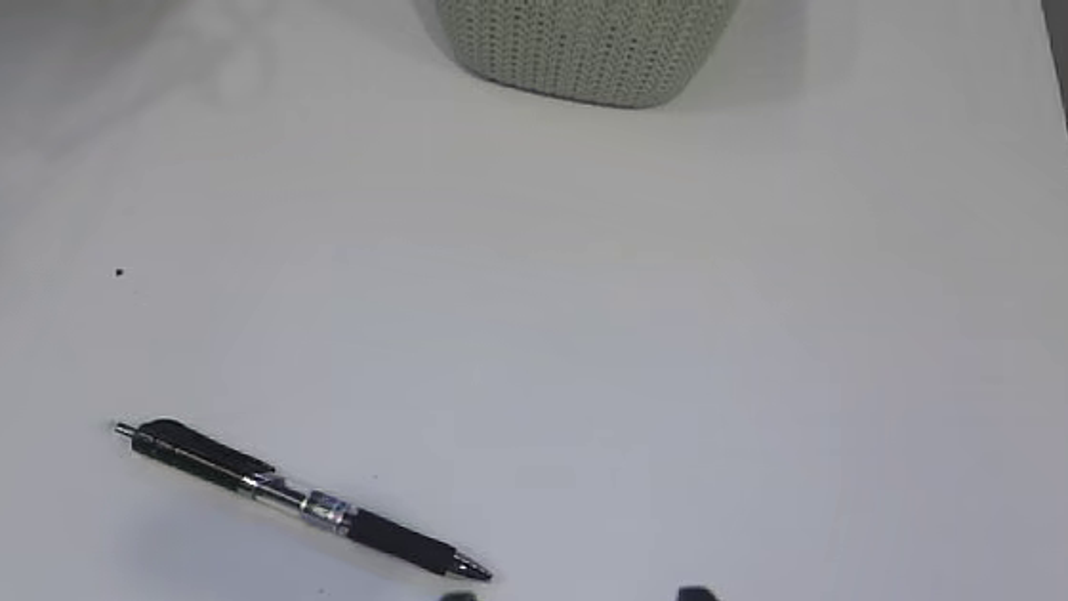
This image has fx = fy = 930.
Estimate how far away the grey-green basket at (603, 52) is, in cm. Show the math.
Actual size ≈ 11.9 cm
Opposite edges: (456, 54), (708, 54)
Apparent size = 708 − 456 = 252 px
Depth = focal length × actual size ÷ apparent size = 930 × 11.9 ÷ 252 = 43.9 cm
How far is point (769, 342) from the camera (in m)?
0.414
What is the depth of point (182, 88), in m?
0.426
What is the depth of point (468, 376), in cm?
38.2
